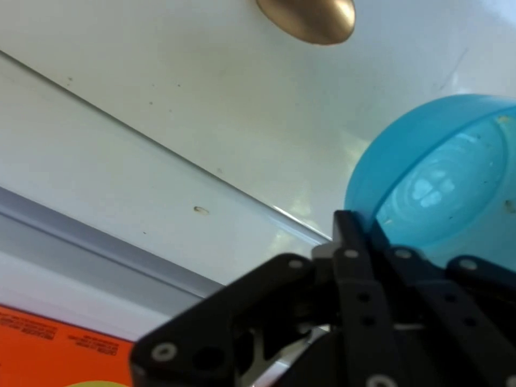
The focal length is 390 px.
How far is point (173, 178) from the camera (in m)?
0.257
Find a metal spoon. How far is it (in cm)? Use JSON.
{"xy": [317, 20], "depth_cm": 17.7}
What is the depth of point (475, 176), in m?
0.198
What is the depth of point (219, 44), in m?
0.204
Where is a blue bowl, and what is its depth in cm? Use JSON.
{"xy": [486, 176], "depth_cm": 19.8}
